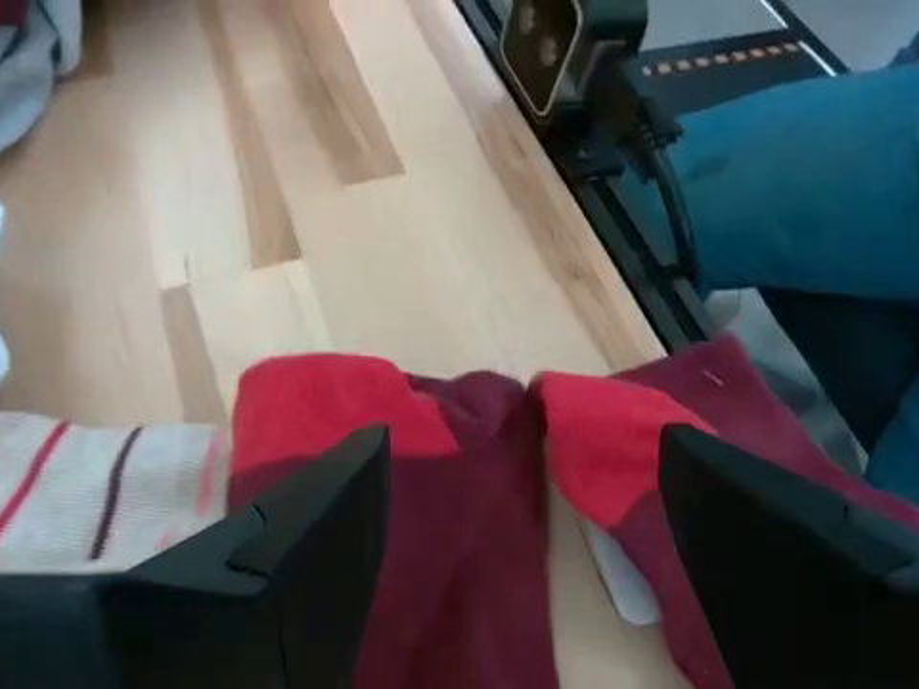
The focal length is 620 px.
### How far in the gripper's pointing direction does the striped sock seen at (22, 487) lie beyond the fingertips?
Something like 0.025 m.

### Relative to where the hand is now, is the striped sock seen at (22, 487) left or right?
Pretty sure it's left.

